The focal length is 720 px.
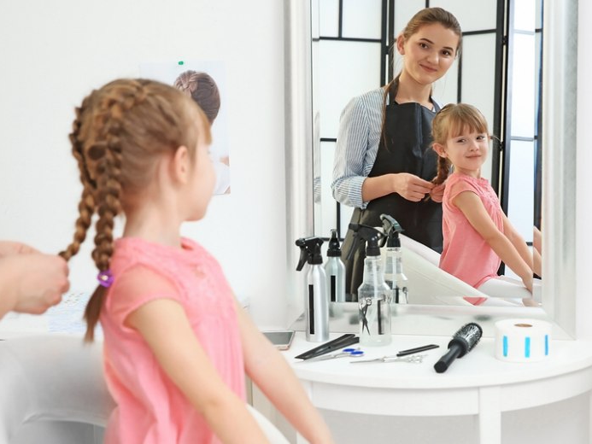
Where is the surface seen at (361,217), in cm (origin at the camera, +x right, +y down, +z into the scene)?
(15, -1, 168)

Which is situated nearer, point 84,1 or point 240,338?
point 240,338

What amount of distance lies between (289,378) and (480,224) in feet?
2.63

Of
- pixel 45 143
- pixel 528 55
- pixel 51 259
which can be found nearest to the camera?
pixel 51 259

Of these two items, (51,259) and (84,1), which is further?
(84,1)

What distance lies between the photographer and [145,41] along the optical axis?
1770 mm

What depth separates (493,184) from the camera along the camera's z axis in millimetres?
1603

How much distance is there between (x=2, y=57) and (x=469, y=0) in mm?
1165

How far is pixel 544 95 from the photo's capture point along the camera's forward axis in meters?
1.55

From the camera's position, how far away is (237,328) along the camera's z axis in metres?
0.95

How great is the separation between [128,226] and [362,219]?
2.89 feet

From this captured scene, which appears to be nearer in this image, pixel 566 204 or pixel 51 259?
pixel 51 259

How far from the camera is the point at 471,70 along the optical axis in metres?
1.58

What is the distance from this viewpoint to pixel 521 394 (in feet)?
4.56

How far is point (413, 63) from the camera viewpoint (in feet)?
5.32

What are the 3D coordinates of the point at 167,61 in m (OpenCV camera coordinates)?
(-0.32, -0.39, 1.76)

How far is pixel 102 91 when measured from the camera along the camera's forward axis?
82cm

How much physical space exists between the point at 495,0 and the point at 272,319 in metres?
0.91

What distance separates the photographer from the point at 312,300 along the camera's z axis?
1.59 meters

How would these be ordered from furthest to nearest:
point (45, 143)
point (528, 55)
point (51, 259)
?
point (45, 143) → point (528, 55) → point (51, 259)

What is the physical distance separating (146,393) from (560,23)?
3.89 feet

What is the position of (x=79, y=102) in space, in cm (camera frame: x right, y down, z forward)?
(-56, -31, 185)

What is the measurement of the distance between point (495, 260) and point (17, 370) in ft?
3.49
